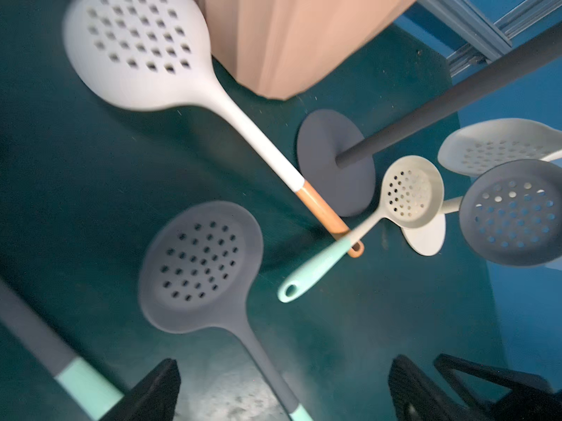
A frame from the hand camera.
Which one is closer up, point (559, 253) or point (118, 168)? Point (118, 168)
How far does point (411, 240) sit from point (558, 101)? 40.2 centimetres
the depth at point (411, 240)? 36.1 centimetres
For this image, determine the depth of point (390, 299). 32.0 centimetres
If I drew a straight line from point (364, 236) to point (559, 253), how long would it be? 18.4 centimetres
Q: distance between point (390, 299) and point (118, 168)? 34.3 centimetres
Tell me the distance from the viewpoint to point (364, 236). 31.8 centimetres
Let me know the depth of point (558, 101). 44.9 centimetres
